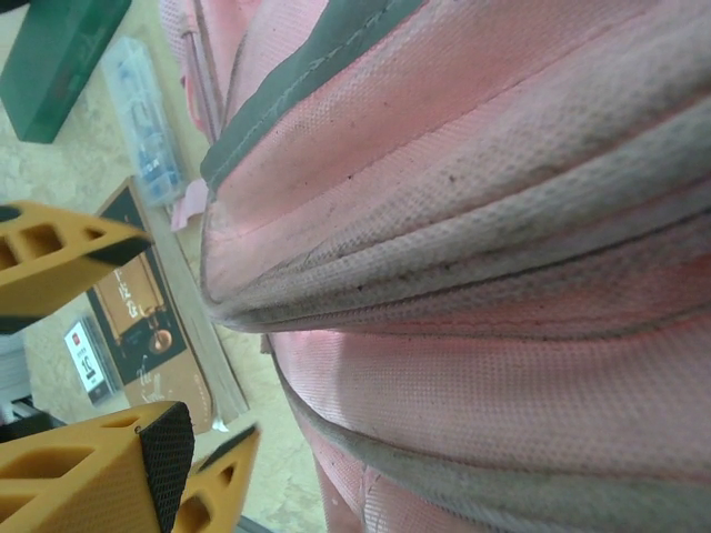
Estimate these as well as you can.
how far away is the point at 223,333 from the camera in this shot
(in cm)
34 cm
depth of the point at 191,262
(in cm)
35 cm
Check whether the distance from the camera to the point at 153,30 is below 72 cm. Answer yes or no.
yes
